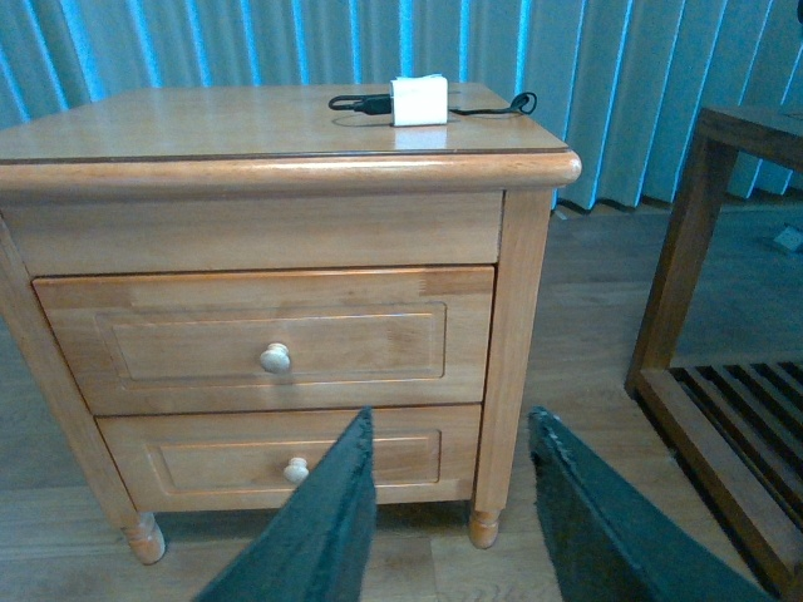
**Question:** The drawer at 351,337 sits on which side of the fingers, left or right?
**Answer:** I'm going with left.

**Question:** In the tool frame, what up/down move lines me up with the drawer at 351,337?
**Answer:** Move 6.7 inches down.

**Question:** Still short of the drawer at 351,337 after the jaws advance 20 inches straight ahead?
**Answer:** no

